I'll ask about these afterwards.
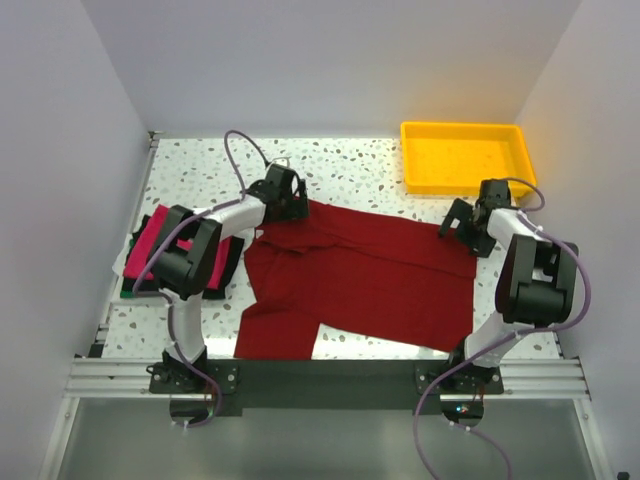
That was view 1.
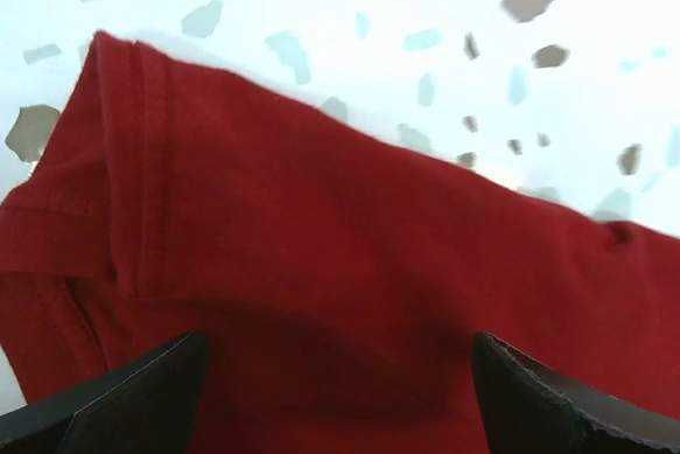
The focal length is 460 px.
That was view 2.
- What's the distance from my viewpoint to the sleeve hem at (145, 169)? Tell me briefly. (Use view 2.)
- It's roughly 5.2 inches from the lens.
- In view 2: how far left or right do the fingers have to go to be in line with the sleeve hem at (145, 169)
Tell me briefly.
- 2.2 inches left to line up with the sleeve hem at (145, 169).
